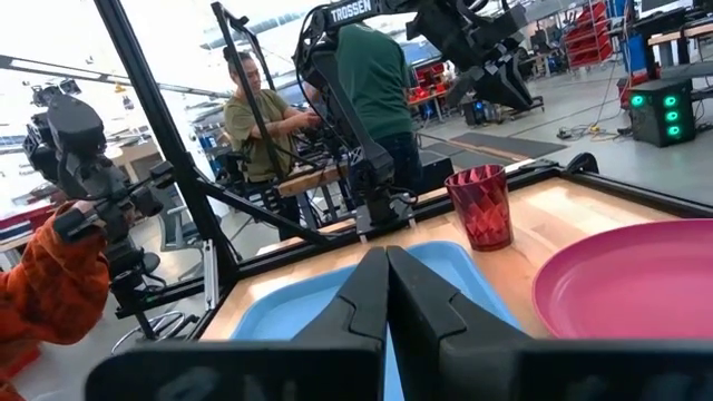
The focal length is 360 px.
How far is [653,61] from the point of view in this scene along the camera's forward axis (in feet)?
10.268

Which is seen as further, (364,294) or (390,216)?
(390,216)

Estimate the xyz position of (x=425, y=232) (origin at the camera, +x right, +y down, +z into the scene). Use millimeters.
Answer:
(136, 66, 697)

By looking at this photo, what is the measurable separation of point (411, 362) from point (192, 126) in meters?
5.129

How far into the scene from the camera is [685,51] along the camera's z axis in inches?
113.76

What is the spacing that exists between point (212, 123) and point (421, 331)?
203.75 inches

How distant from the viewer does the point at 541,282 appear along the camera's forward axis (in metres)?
0.366

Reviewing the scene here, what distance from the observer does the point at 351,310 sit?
0.215ft

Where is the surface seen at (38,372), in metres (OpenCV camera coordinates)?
(-2.408, 1.331, 2.716)

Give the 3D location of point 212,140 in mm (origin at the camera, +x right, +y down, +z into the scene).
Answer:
(-1887, -755, 4749)

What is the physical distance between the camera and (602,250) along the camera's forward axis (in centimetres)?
39.0

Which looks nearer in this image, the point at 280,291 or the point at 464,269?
the point at 464,269

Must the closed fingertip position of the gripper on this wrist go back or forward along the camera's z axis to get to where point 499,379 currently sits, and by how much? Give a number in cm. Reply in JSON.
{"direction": "back", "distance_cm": 6.6}

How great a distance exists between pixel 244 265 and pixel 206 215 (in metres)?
0.146

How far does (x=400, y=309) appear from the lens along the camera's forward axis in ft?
0.282

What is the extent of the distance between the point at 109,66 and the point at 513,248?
478.5 centimetres

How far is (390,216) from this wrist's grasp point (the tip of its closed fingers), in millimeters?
658

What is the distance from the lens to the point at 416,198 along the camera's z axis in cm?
79.8

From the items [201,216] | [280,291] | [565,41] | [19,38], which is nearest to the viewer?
[280,291]

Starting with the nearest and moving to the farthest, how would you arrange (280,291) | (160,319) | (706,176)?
(280,291)
(706,176)
(160,319)

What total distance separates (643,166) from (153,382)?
3.311 m

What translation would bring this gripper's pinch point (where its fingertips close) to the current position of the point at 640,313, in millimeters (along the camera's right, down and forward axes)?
(243, 84, 207)

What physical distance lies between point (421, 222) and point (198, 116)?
4629 millimetres

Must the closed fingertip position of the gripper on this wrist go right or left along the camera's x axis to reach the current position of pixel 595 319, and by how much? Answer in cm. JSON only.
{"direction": "right", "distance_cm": 21.1}

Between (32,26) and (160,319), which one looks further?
(32,26)

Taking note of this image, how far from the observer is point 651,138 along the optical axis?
2.871 metres

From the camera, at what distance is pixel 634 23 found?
3.214 meters
